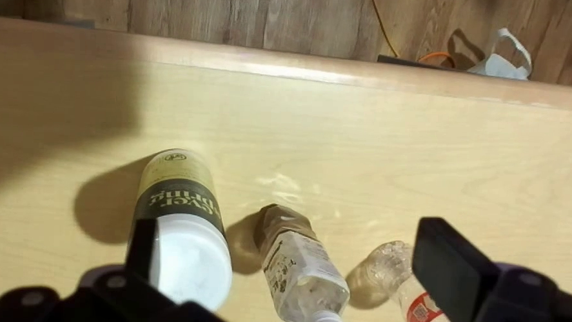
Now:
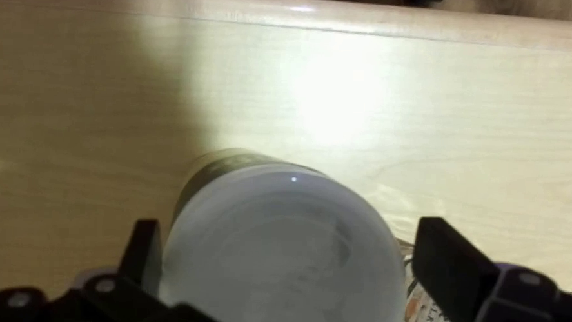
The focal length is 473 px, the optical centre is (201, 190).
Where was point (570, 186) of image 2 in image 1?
[399, 178]
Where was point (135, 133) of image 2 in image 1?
[116, 137]
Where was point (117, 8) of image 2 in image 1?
[102, 52]
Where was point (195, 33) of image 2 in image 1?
[157, 72]
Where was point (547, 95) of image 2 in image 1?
[391, 120]
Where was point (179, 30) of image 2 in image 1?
[146, 69]
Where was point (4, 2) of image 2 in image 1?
[21, 45]
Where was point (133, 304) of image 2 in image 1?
on the gripper
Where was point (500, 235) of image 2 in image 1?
[352, 206]
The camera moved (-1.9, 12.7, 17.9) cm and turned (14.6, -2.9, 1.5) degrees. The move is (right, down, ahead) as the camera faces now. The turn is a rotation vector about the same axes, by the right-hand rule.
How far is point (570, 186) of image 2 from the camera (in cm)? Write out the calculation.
Same point in image 1: (399, 178)
Lens distortion: small
Without the rotation = (399, 178) rotated by (-14.6, 2.9, -1.5) degrees = (435, 296)
Disparity in x = 435 − 570 = -135 px
Pixels from centre = 435 − 201 = 234 px
Depth = (focal length × move right − pixels from centre × move ahead) ÷ disparity = (473 × (-1.9) − 234 × 17.9) ÷ (-135) = (-898.7 − 4188.6) ÷ (-135) = -5087.3 ÷ (-135) = 37.7 cm
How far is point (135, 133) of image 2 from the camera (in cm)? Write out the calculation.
Same point in image 1: (116, 137)
Lens distortion: small
Without the rotation = (116, 137) rotated by (-14.6, 2.9, -1.5) degrees = (141, 260)
Disparity in y = 260 − 133 = 127 px
Pixels from centre = 260 − 190 = 70 px
Depth = (focal length × move down − pixels from centre × move ahead) ÷ disparity = (473 × 12.7 − 70 × 17.9) ÷ 127 = (6007.1 − 1253) ÷ 127 = 4754.1 ÷ 127 = 37.4 cm
